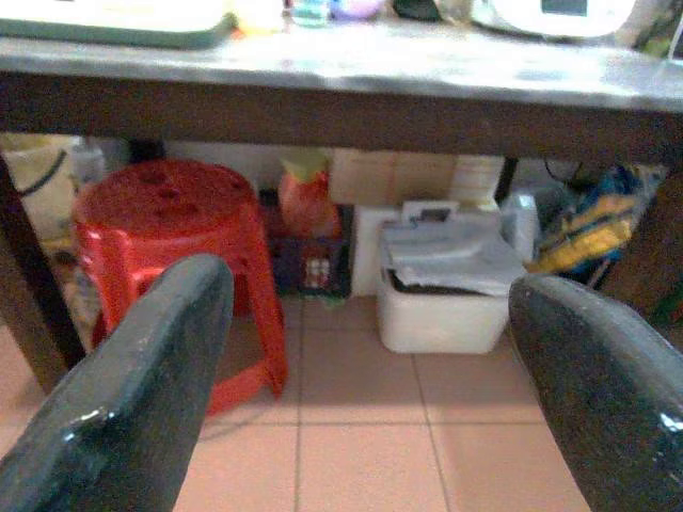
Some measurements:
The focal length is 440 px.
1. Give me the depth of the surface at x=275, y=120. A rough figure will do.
498 millimetres
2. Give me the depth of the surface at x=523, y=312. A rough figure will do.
98 millimetres
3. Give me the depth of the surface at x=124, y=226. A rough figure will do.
668 millimetres
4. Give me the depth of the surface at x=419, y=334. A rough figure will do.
1045 millimetres
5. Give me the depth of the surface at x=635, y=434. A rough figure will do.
63 millimetres
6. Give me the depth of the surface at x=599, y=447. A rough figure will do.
70 millimetres
